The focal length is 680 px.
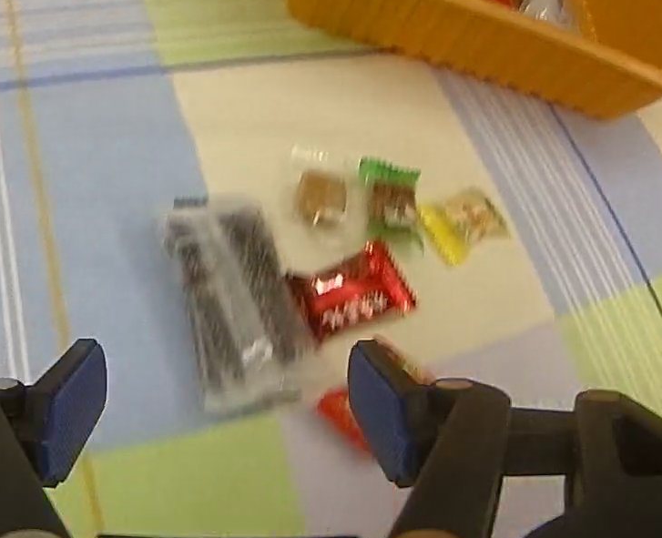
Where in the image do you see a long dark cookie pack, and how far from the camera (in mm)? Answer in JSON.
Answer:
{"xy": [234, 296], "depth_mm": 248}

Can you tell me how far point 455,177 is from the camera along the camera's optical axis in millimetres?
340

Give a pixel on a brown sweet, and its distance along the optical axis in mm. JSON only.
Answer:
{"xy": [320, 196], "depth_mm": 297}

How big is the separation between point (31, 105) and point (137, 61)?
0.059m

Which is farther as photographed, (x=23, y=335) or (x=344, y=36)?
(x=344, y=36)

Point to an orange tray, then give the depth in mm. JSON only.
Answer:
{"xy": [439, 41], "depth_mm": 350}

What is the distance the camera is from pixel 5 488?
70 mm

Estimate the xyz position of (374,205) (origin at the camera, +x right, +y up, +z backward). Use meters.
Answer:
(0.020, 0.028, -0.303)

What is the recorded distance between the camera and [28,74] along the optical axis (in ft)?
0.958

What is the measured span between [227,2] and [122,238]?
161 millimetres

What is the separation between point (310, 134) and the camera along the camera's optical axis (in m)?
0.325

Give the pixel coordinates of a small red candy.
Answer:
(339, 414)

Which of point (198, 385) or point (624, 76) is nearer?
point (198, 385)

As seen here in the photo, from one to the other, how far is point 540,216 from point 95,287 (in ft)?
0.732

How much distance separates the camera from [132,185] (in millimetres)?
282

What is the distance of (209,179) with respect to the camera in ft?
0.972

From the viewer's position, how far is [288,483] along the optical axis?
243 millimetres

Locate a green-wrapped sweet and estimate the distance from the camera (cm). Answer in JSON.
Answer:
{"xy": [391, 196], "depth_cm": 30.6}

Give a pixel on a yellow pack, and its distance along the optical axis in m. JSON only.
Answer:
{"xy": [463, 228], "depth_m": 0.312}

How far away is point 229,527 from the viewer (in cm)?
22.9

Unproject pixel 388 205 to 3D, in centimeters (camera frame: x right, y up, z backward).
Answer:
(2.6, 2.8, -30.3)

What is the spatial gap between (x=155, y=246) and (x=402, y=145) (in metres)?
0.138

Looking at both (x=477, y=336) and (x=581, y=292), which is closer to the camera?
(x=477, y=336)
